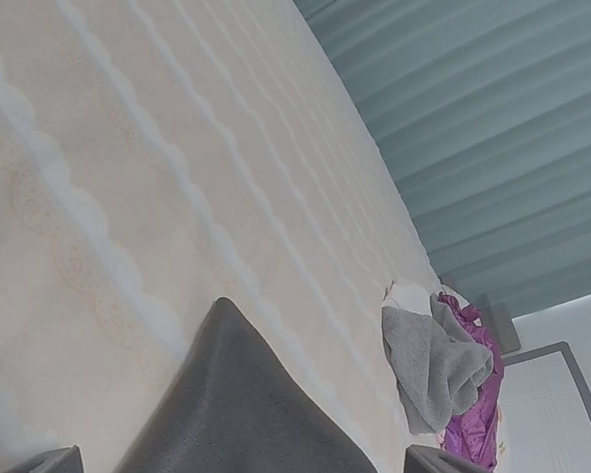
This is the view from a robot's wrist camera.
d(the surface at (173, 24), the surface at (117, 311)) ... 256 millimetres
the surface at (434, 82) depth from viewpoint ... 1386 millimetres
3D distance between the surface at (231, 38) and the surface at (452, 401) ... 516 millimetres
